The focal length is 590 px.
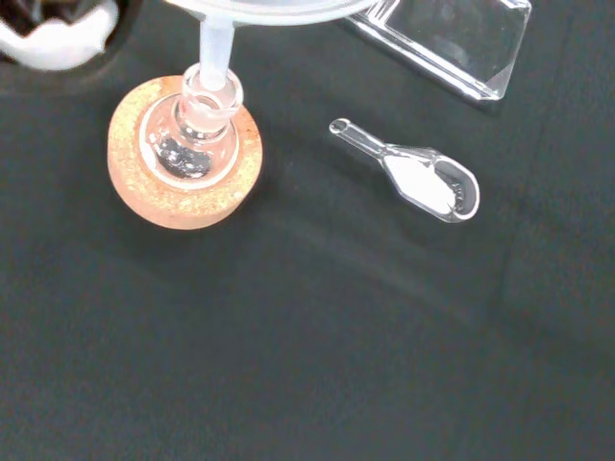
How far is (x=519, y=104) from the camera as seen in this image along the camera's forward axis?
1.419 ft

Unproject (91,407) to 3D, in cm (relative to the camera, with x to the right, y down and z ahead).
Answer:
(-10.7, 8.6, 29.0)

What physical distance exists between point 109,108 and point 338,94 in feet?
0.467

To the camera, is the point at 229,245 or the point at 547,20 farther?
the point at 547,20

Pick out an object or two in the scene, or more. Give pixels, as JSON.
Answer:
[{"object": "funnel stem", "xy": [215, 45]}]

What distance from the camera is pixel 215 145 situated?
0.297 metres

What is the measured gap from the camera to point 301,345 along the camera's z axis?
33.3 centimetres

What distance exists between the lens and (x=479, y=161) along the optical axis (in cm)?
40.8

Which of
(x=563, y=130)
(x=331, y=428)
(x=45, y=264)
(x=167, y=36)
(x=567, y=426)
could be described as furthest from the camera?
(x=563, y=130)

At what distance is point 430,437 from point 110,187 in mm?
231

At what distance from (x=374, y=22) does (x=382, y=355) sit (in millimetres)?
225

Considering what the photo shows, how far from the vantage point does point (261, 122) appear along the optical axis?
1.176 ft

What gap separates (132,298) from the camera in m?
0.308

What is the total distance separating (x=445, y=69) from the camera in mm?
416

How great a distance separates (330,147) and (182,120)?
119 mm

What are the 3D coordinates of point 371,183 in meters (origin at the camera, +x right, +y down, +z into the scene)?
(0.039, -0.030, 0.374)

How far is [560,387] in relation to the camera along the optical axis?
385mm
